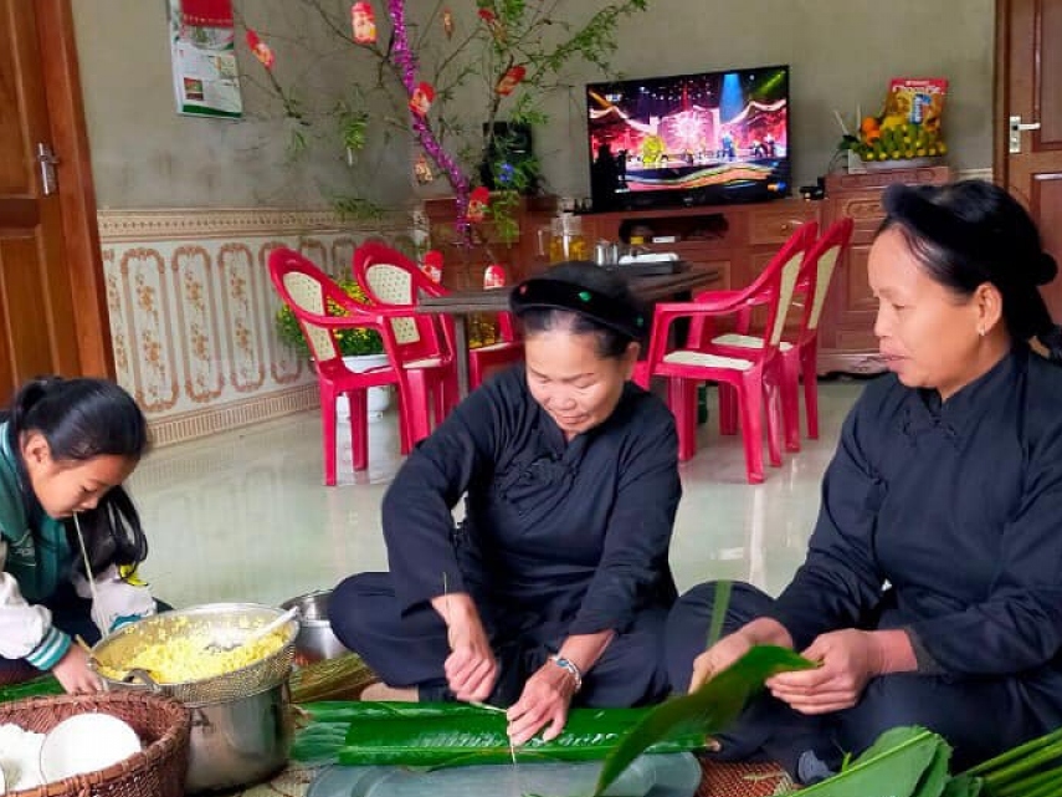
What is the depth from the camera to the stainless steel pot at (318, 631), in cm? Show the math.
Opposite edges: (304, 593), (324, 660)
Physical size across the view ~ 14.0 cm
Size in the image = sqrt((324 - 304)**2 + (660 - 593)**2) = 70 px
Focal length ~ 1400 px
Depth = focal length * physical size / size in the image = 1400 * 14.0 / 70 = 280.0 cm
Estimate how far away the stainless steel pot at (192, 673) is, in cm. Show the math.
Opposite edges: (92, 657), (295, 657)
Physical size across the view ~ 30.1 cm
Size in the image = 295 - 92 = 203 px
Depth = focal length * physical size / size in the image = 1400 * 30.1 / 203 = 207.6 cm
